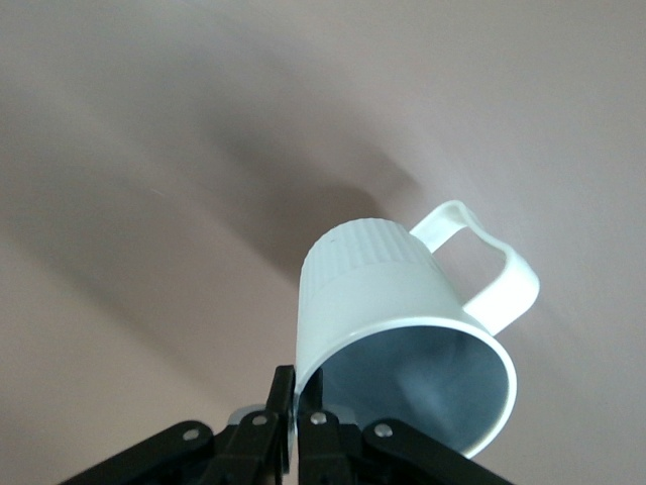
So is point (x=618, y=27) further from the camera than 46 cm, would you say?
no
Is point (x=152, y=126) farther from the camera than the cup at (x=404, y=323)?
yes
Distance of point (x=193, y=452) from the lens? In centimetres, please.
The camera is 10.3 cm from point (x=193, y=452).
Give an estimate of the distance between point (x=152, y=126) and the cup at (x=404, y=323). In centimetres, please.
Looks like 25.5 cm.
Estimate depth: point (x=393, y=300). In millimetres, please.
That's 127 mm.
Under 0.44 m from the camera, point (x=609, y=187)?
yes
